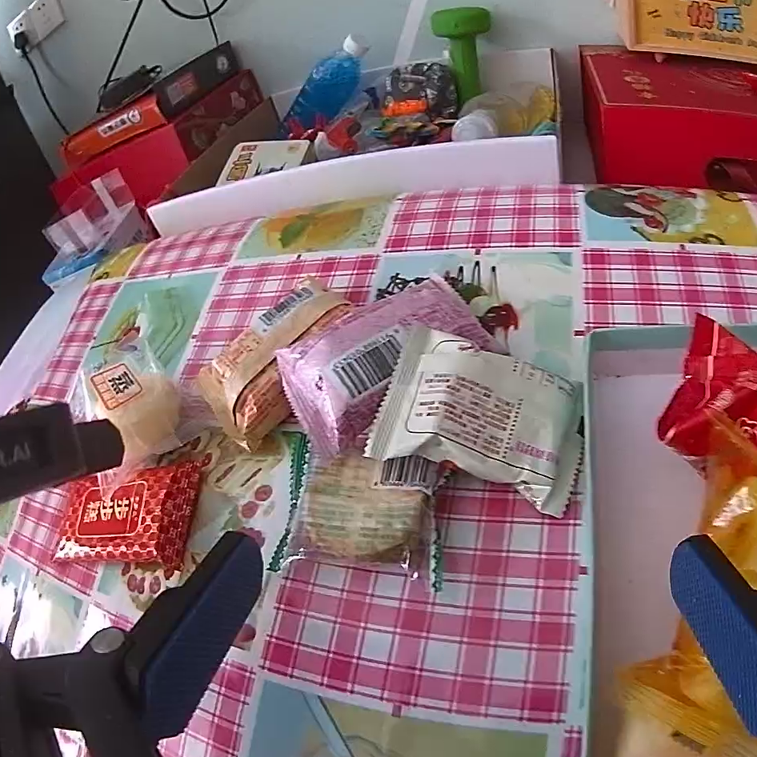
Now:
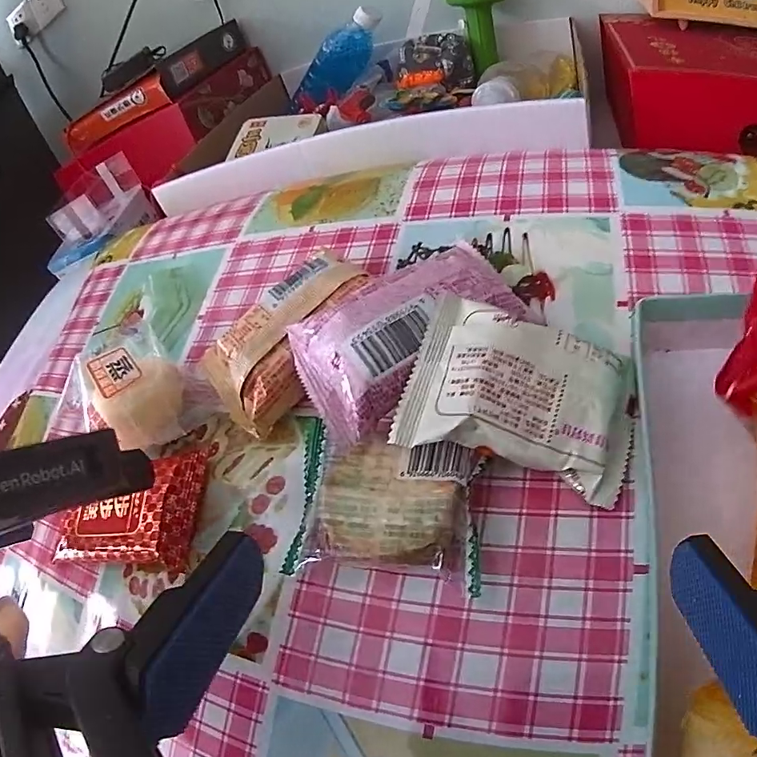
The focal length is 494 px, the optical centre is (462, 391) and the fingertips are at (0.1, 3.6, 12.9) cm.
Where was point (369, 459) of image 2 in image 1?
[347, 470]
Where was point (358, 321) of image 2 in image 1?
[339, 348]
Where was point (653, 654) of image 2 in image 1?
[589, 645]
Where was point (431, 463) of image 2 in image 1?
[401, 474]
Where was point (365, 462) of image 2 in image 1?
[343, 473]
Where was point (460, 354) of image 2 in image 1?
[428, 380]
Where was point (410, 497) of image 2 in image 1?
[383, 503]
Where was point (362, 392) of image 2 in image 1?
[342, 411]
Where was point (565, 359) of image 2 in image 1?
[521, 385]
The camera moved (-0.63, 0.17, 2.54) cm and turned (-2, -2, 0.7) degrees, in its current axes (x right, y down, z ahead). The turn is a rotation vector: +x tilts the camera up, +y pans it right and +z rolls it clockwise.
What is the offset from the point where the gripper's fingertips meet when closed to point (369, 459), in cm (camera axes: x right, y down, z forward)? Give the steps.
In image 1: (347, 470)
Lens distortion: small
Without the rotation = (347, 470) rotated by (2, 2, -0.7) degrees = (366, 453)
Disparity in y = 453 - 459 = -6 px, too small to triangulate
Depth ≈ 18.0 cm
Right of the camera = (x - centre x) * depth / focal length = (369 - 462) * 18.0 / 494 = -3.4 cm
Down from the camera = (y - centre y) * depth / focal length = (459 - 391) * 18.0 / 494 = 2.5 cm
Offset = (right, down, depth) - fingertips = (-3.4, 2.5, 18.0) - (0.1, 3.6, 12.9) = (-3.5, -1.1, 5.1) cm
Between the fingers? no
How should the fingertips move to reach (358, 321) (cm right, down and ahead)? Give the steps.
In image 1: (339, 348)
Lens distortion: too large to triangulate
Depth ≈ 18.6 cm
Right of the camera = (x - centre x) * depth / focal length = (358 - 462) * 18.6 / 494 = -3.9 cm
Down from the camera = (y - centre y) * depth / focal length = (321 - 391) * 18.6 / 494 = -2.6 cm
Offset = (right, down, depth) - fingertips = (-3.9, -2.6, 18.6) - (0.1, 3.6, 12.9) = (-4.0, -6.2, 5.7) cm
Between the fingers? no
